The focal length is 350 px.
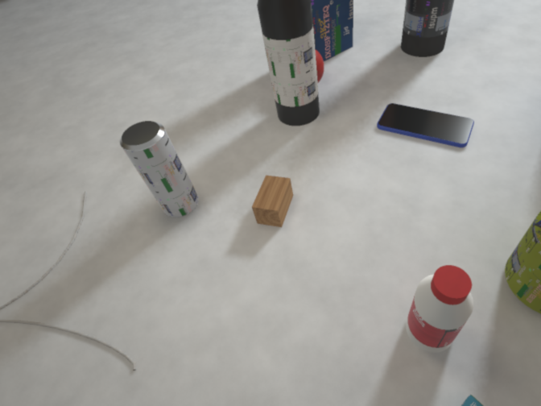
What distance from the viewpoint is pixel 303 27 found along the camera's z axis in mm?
489

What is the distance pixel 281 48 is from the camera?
1.661 feet

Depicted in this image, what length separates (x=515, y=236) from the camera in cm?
40.3

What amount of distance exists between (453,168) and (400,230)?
0.139 m

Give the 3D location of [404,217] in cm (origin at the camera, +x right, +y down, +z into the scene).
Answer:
(17.8, 1.8, 45.0)

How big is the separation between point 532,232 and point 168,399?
0.391 metres

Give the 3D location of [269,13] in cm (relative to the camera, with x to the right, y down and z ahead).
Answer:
(0.0, -25.4, 47.4)

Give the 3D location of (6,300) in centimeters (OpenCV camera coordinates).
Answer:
(-32.8, 12.2, 47.8)

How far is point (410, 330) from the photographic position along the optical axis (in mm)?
342

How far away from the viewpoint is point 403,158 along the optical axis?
51.7 centimetres

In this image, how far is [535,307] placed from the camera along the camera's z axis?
33.6 cm

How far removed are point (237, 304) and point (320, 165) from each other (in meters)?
0.243

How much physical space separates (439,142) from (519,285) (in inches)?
9.99

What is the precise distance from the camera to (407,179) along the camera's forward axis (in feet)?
1.608

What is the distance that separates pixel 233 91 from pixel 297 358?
0.525 metres

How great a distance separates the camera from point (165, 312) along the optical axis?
427 millimetres

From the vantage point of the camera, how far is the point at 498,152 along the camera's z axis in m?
0.492
